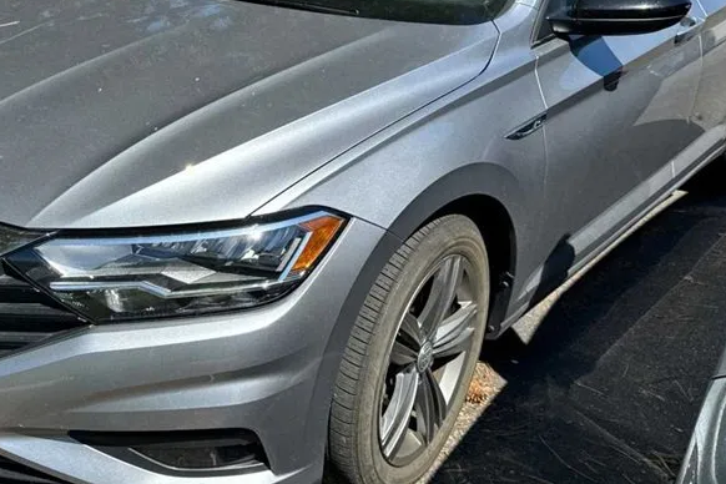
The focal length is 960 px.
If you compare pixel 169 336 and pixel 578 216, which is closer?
pixel 169 336

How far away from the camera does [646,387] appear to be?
3262mm

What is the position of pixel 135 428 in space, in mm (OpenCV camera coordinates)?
(-468, 383, 1958)

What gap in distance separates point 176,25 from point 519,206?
3.61 feet

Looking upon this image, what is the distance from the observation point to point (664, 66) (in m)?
3.42

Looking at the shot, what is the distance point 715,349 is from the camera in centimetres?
349

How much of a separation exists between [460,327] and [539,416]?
0.56 meters

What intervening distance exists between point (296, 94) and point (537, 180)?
80 centimetres

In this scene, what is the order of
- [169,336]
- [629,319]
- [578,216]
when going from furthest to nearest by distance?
[629,319], [578,216], [169,336]

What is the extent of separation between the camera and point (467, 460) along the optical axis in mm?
2831

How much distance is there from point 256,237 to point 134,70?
2.38ft

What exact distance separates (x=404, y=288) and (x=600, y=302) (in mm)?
1712

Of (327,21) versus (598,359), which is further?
(598,359)

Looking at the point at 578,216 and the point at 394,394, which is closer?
the point at 394,394

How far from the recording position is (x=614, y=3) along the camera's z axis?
275 cm

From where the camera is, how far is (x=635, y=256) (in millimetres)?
4159

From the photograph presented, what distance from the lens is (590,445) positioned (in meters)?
2.95

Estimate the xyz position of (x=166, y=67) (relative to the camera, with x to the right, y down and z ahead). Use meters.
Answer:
(-0.51, -0.45, 2.42)

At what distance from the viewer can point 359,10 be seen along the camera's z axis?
2.77 m

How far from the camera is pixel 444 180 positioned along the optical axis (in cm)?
230

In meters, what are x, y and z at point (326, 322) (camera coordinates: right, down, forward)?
(-0.08, 0.17, 2.05)

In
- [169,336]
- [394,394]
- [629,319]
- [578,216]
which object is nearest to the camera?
[169,336]

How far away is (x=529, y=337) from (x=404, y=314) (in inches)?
50.4
